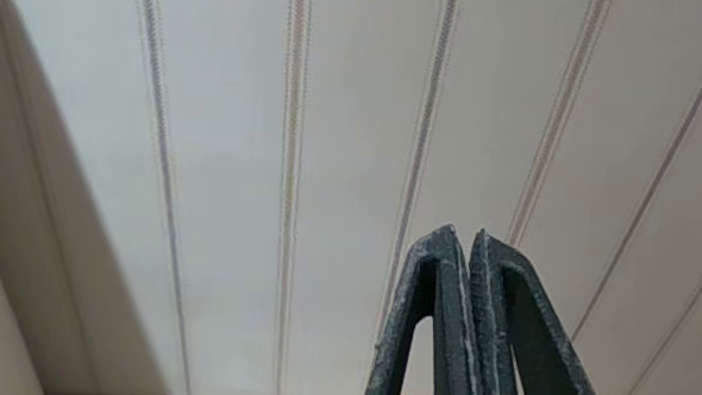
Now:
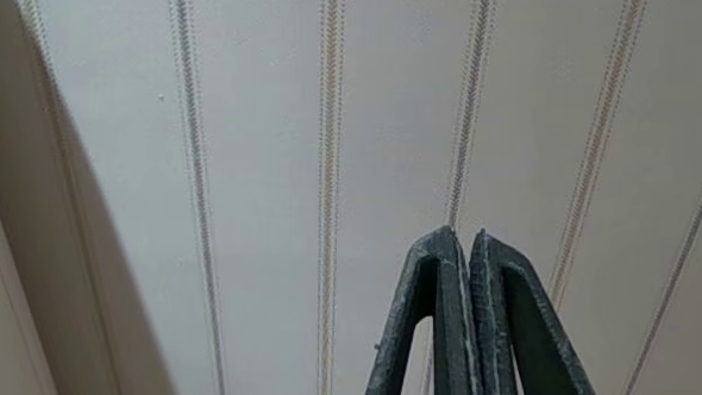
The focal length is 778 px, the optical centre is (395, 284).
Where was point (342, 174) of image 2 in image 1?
[308, 78]
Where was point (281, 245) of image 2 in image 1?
[242, 150]
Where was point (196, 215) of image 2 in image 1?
[151, 114]
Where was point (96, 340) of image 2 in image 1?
[45, 239]
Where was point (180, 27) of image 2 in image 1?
out of view
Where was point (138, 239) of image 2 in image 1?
[88, 136]
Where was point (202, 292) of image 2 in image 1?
[158, 194]
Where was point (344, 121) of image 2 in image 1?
[313, 22]
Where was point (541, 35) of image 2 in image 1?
out of view
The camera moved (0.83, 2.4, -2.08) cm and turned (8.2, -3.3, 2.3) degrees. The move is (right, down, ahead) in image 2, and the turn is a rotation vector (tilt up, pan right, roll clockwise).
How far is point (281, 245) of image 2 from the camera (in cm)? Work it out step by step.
Match in image 1: (242, 150)
Lens distortion: small
Without the rotation = (242, 150) rotated by (-8.2, 3.3, -2.3) degrees = (287, 269)
Disparity in y = 269 − 245 = 24 px
Pixels from centre = 269 − 284 = -15 px
Depth = (focal length × move down − pixels from centre × move ahead) ÷ disparity = (778 × 2.4 − (-15) × (-2.08)) ÷ 24 = (1867.2 − 31.2) ÷ 24 = 1836 ÷ 24 = 76.5 cm
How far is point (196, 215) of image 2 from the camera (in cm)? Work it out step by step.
Match in image 1: (151, 114)
Lens distortion: small
Without the rotation = (151, 114) rotated by (-8.2, 3.3, -2.3) degrees = (200, 238)
Disparity in y = 238 − 215 = 23 px
Pixels from centre = 238 − 284 = -46 px
Depth = (focal length × move down − pixels from centre × move ahead) ÷ disparity = (778 × 2.4 − (-46) × (-2.08)) ÷ 23 = (1867.2 − 95.68) ÷ 23 = 1771.52 ÷ 23 = 77.0 cm
